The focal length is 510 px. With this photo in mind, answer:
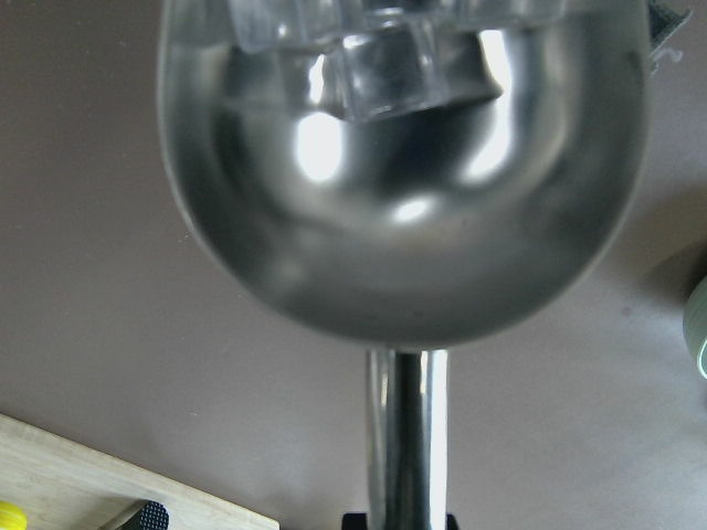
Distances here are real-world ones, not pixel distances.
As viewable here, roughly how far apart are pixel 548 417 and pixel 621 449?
0.454ft

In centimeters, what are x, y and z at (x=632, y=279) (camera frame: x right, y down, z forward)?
(22.5, 1.3, 41.4)

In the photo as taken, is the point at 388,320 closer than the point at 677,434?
Yes

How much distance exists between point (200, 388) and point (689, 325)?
0.40 m

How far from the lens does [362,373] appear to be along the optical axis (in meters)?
0.44

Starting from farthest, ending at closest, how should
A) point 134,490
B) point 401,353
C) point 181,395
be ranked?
point 134,490, point 181,395, point 401,353

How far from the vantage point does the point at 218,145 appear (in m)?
0.19

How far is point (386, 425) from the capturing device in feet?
0.34

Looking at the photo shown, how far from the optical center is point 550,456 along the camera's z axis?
1.879ft

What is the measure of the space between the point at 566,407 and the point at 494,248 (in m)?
0.39

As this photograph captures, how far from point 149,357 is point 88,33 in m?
0.23

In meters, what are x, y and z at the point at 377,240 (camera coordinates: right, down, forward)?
(0.008, -0.008, 0.180)

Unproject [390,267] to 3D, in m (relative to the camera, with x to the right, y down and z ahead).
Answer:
(0.012, 0.001, 0.174)

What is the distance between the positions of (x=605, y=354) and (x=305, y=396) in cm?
27.8

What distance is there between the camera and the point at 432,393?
0.408 ft

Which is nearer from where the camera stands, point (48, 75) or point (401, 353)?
point (401, 353)

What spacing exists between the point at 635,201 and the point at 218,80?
1.004 ft

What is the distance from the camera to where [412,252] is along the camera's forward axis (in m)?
0.18

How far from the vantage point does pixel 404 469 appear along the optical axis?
0.340ft

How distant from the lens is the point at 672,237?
391 mm

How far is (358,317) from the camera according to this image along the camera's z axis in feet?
0.49

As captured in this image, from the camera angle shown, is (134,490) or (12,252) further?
(134,490)

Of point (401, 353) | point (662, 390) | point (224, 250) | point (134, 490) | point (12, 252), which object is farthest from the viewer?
point (662, 390)
